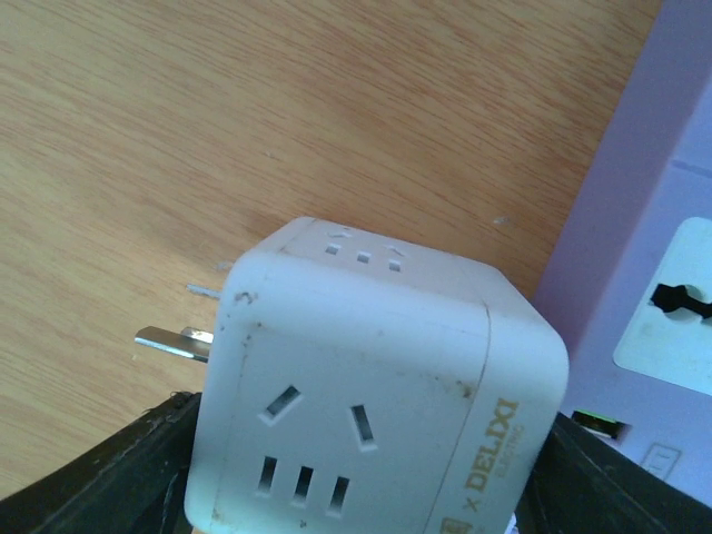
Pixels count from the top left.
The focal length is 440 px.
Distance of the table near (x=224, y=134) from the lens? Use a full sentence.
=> The table near (x=224, y=134) sits 11.7 cm from the camera.
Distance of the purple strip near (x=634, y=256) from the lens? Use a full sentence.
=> The purple strip near (x=634, y=256) sits 8.6 cm from the camera.
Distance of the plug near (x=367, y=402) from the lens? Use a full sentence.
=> The plug near (x=367, y=402) sits 6.9 cm from the camera.
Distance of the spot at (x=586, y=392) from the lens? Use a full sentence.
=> The spot at (x=586, y=392) sits 9.4 cm from the camera.
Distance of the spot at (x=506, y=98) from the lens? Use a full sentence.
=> The spot at (x=506, y=98) sits 10.9 cm from the camera.
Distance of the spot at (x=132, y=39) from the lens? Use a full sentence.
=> The spot at (x=132, y=39) sits 11.3 cm from the camera.
